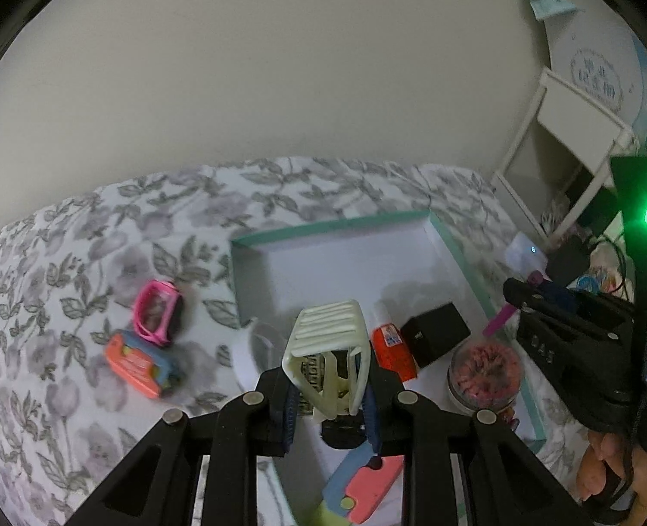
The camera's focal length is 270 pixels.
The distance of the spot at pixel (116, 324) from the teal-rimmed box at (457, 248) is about 37.2 centimeters.
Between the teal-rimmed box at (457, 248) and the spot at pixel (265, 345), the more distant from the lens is the teal-rimmed box at (457, 248).
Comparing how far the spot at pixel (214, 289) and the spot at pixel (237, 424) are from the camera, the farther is the spot at pixel (214, 289).
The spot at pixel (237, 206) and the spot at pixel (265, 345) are 19.0 centimeters apart.
